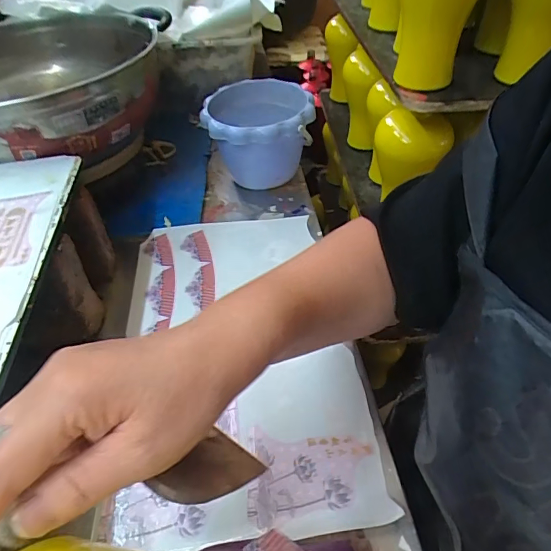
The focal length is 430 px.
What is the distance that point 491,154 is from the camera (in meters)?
0.248

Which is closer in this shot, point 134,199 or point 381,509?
point 381,509

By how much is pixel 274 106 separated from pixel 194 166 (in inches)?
6.50

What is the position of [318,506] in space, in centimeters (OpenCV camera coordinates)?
(3.4, 18.4, 34.7)

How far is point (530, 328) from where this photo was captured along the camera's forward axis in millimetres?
217

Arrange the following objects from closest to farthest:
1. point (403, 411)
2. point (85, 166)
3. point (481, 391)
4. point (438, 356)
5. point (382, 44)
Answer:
point (481, 391), point (438, 356), point (403, 411), point (85, 166), point (382, 44)

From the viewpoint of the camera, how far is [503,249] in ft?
0.766

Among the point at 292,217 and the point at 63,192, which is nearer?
the point at 63,192

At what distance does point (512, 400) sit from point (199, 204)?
20.42 inches

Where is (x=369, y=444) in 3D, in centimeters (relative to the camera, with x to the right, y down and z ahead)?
(8.2, 14.8, 38.0)

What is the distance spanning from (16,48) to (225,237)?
16.70 inches

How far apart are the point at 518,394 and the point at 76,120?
49.4cm

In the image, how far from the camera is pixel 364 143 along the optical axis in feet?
3.009

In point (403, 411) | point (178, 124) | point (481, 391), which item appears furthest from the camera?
point (178, 124)

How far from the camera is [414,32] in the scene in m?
0.516

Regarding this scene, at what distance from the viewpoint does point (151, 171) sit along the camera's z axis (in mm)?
730

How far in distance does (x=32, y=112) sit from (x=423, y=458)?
48.6cm

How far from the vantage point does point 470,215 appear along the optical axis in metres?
0.259

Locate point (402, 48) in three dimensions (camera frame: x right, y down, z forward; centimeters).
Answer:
(15.3, -27.3, 52.3)

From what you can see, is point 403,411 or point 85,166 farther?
point 85,166

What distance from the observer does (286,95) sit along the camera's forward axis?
2.225 ft

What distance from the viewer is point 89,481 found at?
0.604ft

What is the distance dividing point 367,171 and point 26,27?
0.600 meters
